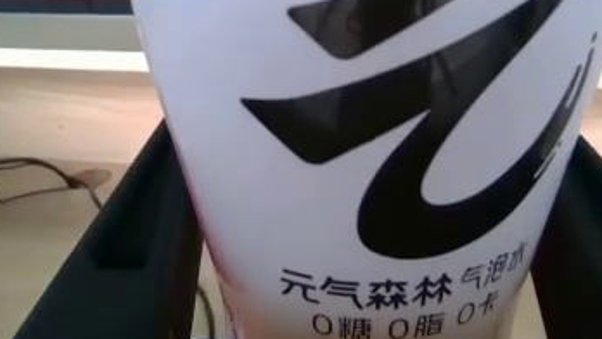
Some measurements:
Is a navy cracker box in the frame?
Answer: No
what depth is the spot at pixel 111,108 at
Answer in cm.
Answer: About 66.9 cm
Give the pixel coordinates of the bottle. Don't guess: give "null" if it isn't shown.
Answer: 371,70
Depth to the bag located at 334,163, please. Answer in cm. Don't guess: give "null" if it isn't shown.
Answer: null
